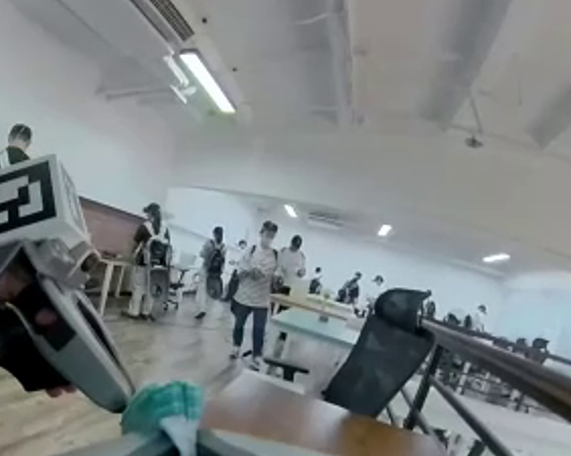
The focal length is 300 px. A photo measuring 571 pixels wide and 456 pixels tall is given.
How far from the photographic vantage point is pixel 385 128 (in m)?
4.285

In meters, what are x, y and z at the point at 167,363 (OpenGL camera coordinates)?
(-1.032, -1.238, -2.432)

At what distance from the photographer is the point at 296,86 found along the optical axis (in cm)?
384.2

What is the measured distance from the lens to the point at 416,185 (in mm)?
4168

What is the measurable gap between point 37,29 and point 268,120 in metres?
3.211

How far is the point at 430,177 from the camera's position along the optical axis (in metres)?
4.142

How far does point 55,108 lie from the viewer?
261.6 cm

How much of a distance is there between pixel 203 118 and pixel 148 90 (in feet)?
5.243

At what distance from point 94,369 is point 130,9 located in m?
2.686

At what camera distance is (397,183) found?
421.0 centimetres

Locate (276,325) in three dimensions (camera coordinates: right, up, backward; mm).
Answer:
(-44, -667, -2065)

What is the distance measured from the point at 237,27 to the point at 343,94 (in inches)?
55.48

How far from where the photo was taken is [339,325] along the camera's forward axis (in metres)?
2.619

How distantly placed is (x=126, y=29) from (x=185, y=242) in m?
3.595

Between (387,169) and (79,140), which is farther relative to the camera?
(387,169)

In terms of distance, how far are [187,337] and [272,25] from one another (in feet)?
11.748

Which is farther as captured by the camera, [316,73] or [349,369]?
[316,73]

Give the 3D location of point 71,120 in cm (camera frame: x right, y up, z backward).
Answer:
(-232.3, 133.7, -285.8)

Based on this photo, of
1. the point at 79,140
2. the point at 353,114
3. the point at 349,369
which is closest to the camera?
the point at 349,369

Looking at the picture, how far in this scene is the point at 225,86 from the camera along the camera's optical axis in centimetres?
360.2

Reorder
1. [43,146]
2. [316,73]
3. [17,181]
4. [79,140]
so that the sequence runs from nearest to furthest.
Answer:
[17,181] → [43,146] → [79,140] → [316,73]

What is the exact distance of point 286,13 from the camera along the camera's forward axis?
2707 millimetres

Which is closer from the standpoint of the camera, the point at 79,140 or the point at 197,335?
the point at 79,140
